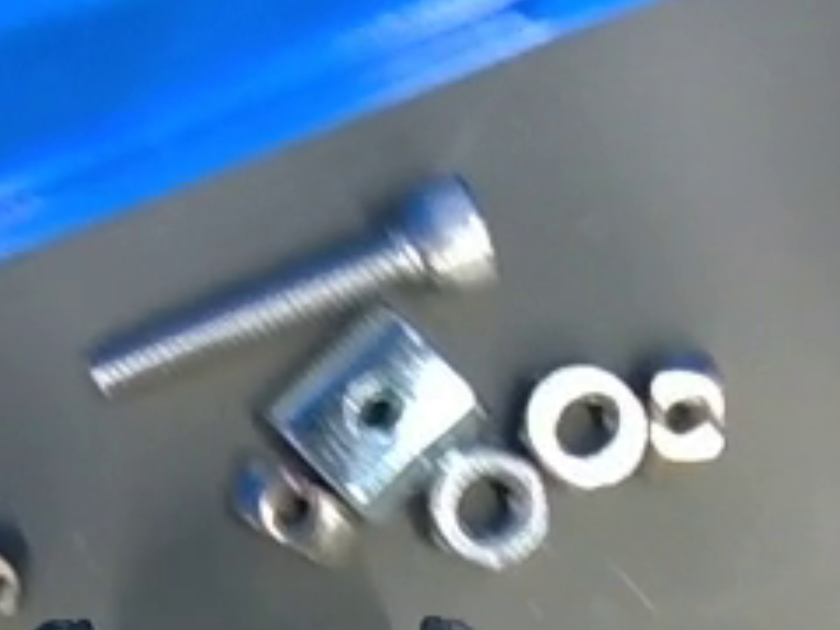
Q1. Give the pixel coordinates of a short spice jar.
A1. I can't spot any short spice jar.

